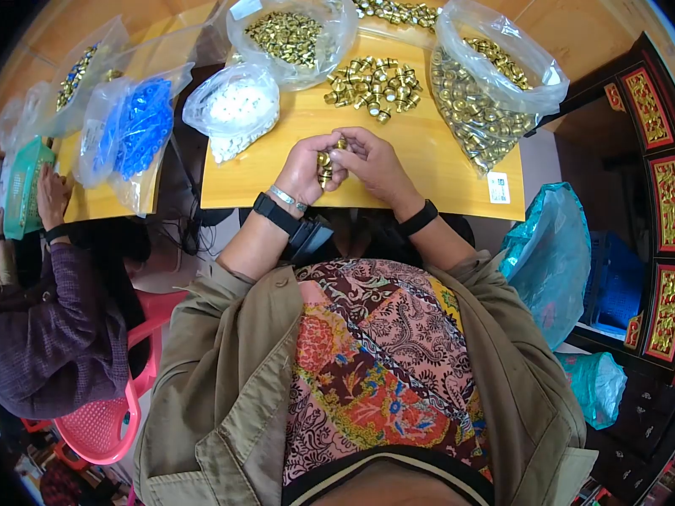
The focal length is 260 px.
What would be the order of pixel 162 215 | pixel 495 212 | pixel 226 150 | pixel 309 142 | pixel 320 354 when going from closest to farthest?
pixel 320 354, pixel 309 142, pixel 226 150, pixel 495 212, pixel 162 215

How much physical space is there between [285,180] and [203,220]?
0.69m

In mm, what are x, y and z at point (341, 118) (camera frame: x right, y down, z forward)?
(5, -226, 394)

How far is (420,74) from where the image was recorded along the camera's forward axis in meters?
0.39

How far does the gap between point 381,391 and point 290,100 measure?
44.2cm

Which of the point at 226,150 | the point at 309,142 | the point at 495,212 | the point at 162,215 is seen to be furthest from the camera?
the point at 162,215

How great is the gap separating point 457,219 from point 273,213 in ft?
2.40

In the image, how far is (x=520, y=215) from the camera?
41.0 centimetres

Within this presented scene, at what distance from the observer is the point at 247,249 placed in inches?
12.58

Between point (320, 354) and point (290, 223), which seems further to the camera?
point (290, 223)

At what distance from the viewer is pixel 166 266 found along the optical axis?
83.5 cm

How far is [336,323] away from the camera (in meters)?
0.20

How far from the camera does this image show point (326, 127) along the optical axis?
397 mm

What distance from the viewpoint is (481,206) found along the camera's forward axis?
405 mm

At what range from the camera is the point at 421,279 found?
0.25m

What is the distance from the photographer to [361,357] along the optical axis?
193 millimetres

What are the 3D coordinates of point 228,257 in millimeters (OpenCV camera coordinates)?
(-146, 5, 322)

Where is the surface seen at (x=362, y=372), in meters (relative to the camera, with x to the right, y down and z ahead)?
(0.019, 0.093, 0.185)

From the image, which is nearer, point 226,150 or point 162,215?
point 226,150

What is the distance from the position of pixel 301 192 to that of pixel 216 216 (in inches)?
24.14

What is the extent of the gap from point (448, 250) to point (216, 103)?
43.0cm

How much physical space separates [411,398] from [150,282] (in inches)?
37.77
